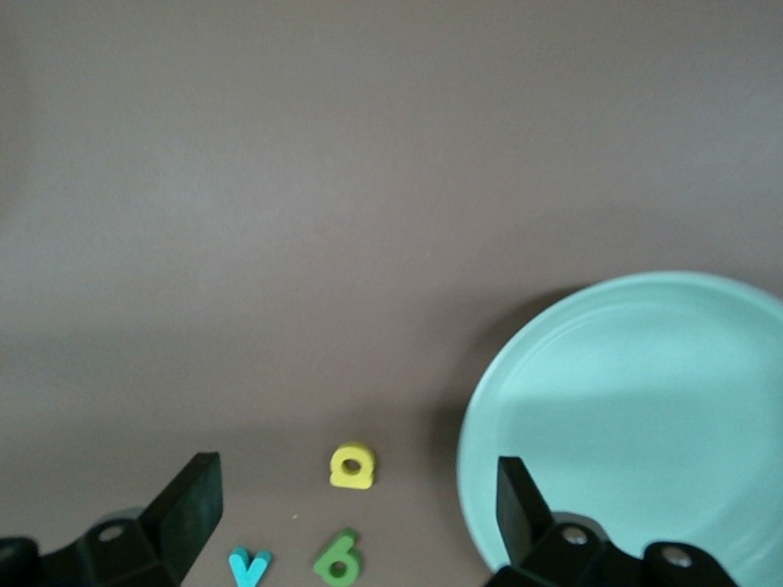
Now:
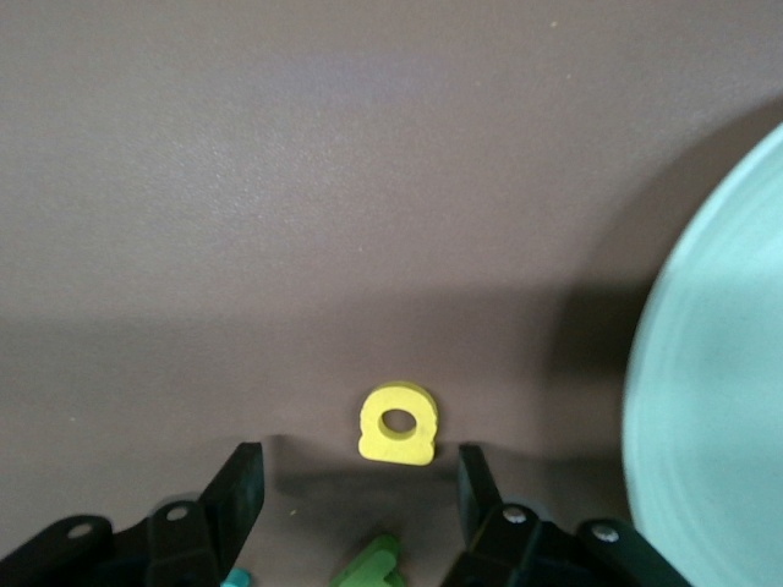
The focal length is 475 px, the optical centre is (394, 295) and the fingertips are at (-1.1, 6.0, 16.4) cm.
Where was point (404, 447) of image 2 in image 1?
[355, 479]
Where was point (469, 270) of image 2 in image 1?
[387, 384]
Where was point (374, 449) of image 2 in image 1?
[338, 481]
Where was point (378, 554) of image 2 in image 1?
[343, 538]
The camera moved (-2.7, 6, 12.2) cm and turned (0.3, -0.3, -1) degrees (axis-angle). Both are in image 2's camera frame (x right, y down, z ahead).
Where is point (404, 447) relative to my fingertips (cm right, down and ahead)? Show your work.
Match in image 1: (355, 479)
Lens distortion: small
Without the rotation = (355, 479) rotated by (-0.3, 0.3, 1) degrees = (354, 481)
Disparity in x = 354 - 404 = -50 px
Pixels from centre = 354 - 394 = -40 px
Depth = (focal length * move right - pixels from centre * move ahead) / disparity = (475 * (-2.7) - (-40) * 12.2) / (-50) = (-1282.5 - (-488)) / (-50) = -794.5 / (-50) = 15.9 cm
Right of the camera = (x - centre x) * depth / focal length = (404 - 394) * 15.9 / 475 = 0.3 cm
Down from the camera = (y - centre y) * depth / focal length = (447 - 295) * 15.9 / 475 = 5.1 cm
Offset = (right, down, depth) - fingertips = (0.3, 5.1, 15.9) - (-1.1, 6.0, 16.4) = (1.4, -0.9, -0.5) cm
Between the fingers? yes
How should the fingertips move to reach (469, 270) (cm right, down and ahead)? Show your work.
Match in image 1: (387, 384)
Lens distortion: small
Without the rotation = (387, 384) rotated by (-0.3, 0.3, 1) degrees = (388, 386)
Disparity in y = 386 - 270 = 116 px
Pixels from centre = 386 - 295 = 91 px
Depth = (focal length * move down - pixels from centre * move ahead) / disparity = (475 * 6 - 91 * 12.2) / 116 = (2850 - 1110.2) / 116 = 1739.8 / 116 = 15.0 cm
Right of the camera = (x - centre x) * depth / focal length = (469 - 394) * 15.0 / 475 = 2.4 cm
Down from the camera = (y - centre y) * depth / focal length = (270 - 295) * 15.0 / 475 = -0.8 cm
Offset = (right, down, depth) - fingertips = (2.4, -0.8, 15.0) - (-1.1, 6.0, 16.4) = (3.5, -6.8, -1.4) cm
Between the fingers? no
